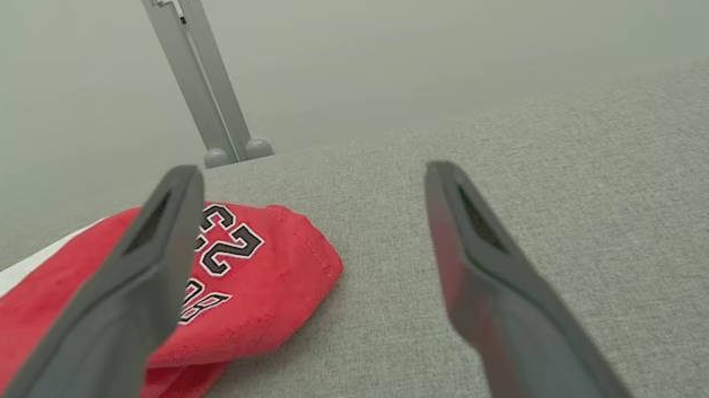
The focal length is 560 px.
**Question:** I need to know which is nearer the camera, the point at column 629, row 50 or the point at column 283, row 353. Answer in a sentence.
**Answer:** The point at column 283, row 353 sits closer.

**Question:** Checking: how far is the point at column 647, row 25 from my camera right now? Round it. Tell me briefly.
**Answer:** 30 inches.

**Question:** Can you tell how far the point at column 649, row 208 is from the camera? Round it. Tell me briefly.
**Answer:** 13 inches.

